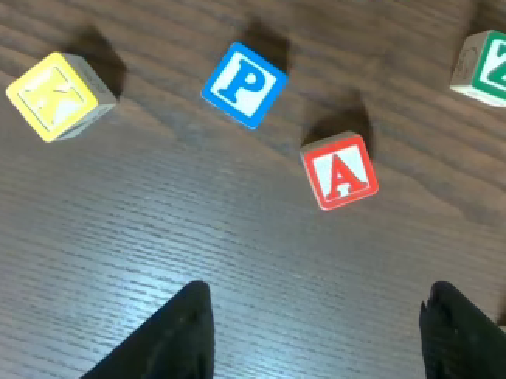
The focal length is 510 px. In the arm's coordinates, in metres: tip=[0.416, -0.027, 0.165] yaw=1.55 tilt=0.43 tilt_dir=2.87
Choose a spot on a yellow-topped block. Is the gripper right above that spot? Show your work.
Yellow-topped block: pixel (59, 95)
Going straight down, the gripper lands at: (274, 184)
Offset right in the picture ≈ -0.098 m
Offset up in the picture ≈ 0.045 m
Picture right, in the arm's axes = (cos(yaw), sin(yaw)) = (cos(1.55), sin(1.55)) = (0.021, 1.000)
Picture up, in the arm's axes = (-sin(yaw), cos(yaw)) = (-1.000, 0.021)
Move = offset right * picture right + offset up * picture up = -0.098 * (0.021, 1.000) + 0.045 * (-1.000, 0.021) = (-0.047, -0.097) m
Target = tip + move = (0.416, -0.027) + (-0.047, -0.097) = (0.369, -0.124) m
Distance to move = sqrt((-0.047)^2 + (-0.097)^2) = 0.108 m
Lined up (within 0.02 m)? 0.108 >= 0.02, so no
